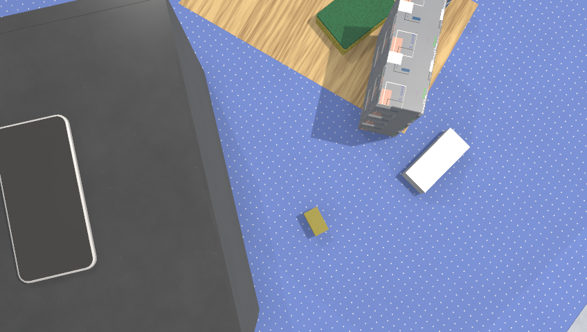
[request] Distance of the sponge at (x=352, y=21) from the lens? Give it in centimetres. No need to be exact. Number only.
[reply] 96
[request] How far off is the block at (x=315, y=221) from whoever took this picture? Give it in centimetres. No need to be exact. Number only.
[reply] 94
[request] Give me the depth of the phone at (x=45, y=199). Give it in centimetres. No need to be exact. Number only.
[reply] 61
